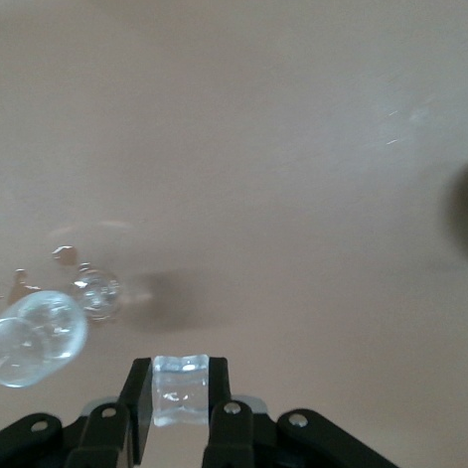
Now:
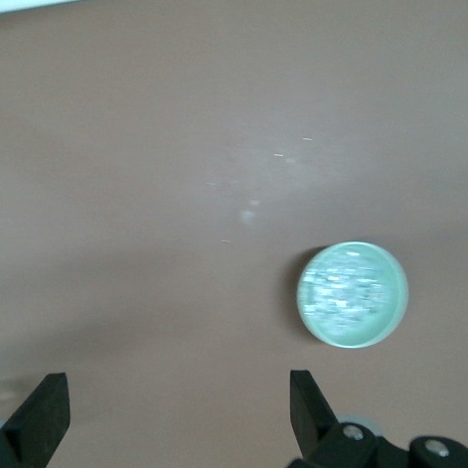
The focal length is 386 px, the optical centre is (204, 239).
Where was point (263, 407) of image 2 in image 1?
[416, 330]
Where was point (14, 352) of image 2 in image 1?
[157, 247]
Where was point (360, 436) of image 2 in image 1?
on the gripper
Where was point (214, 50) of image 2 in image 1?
out of view
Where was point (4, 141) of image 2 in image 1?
[163, 25]
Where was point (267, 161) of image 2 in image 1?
[450, 50]
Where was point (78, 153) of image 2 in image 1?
[239, 38]
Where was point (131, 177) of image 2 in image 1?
[293, 66]
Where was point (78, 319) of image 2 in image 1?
[224, 217]
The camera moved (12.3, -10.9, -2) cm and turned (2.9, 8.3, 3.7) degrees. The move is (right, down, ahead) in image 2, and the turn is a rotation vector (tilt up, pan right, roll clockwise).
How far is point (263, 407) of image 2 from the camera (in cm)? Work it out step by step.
In image 1: (416, 330)
Lens distortion: small
Corrected for the turn = (416, 330) rotated by (-2.9, -8.3, -3.7) degrees = (356, 333)
Shift in x = 356 - 263 = 93 px
Pixels from centre = 356 - 204 = 152 px
Depth = (focal length * move right - pixels from centre * move ahead) / shift = (386 * 12.3 - 152 * (-2)) / 93 = (4747.8 - (-304)) / 93 = 5051.8 / 93 = 54.3 cm
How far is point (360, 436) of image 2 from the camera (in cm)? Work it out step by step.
In image 1: it moves with the camera, so can't triangulate
Depth by eye ≈ 10.2 cm
